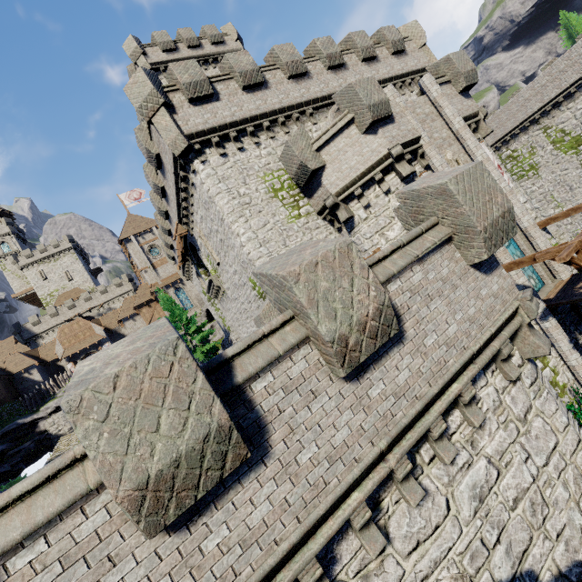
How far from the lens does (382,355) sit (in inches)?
197

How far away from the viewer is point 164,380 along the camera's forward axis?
3402 mm

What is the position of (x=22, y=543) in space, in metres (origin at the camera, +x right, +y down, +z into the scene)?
(-2.83, 2.65, 3.06)

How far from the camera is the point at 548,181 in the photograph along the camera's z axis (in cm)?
3139

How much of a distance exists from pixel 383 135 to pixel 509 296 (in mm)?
9080

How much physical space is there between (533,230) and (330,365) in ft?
49.8

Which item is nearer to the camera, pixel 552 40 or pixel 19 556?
pixel 19 556

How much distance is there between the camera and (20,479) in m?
27.4

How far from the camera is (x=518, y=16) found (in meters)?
77.1

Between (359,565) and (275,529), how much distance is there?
5.89ft

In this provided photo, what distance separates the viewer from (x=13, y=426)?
31.0 meters

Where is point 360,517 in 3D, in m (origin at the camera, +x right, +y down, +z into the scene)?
(1.03, 3.37, 4.32)

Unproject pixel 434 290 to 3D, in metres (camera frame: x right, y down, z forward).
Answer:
(2.83, -0.01, 5.75)

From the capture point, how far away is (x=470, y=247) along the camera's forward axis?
605cm

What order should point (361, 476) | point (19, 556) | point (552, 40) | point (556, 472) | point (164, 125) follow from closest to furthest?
point (19, 556)
point (361, 476)
point (556, 472)
point (164, 125)
point (552, 40)

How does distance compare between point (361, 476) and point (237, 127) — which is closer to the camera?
point (361, 476)

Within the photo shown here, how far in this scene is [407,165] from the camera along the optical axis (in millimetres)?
12602

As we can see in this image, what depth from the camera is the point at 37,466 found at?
28.7m

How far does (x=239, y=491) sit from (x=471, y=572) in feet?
15.0

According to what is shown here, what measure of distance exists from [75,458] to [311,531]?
10.3ft

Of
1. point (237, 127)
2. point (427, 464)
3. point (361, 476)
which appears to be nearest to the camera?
point (361, 476)

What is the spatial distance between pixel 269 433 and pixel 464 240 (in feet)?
17.6

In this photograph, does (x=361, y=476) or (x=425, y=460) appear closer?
(x=361, y=476)
